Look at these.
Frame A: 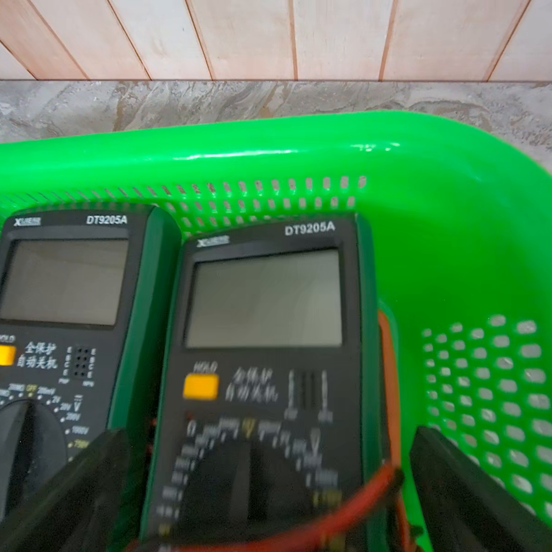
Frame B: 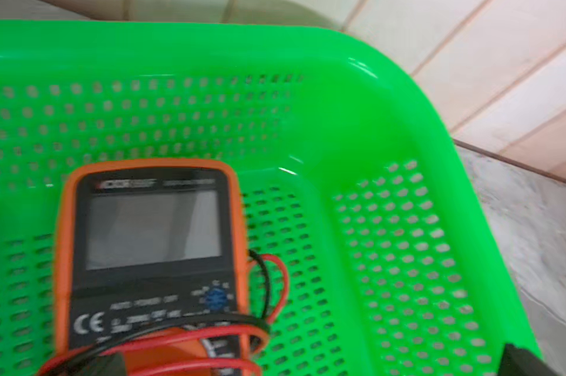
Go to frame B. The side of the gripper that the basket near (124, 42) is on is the left.
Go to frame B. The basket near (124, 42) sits 0.153m from the camera.
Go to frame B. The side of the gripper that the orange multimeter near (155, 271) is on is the left.
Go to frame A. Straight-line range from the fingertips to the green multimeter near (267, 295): 0.049m.
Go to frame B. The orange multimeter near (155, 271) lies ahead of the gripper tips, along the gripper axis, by 0.067m.
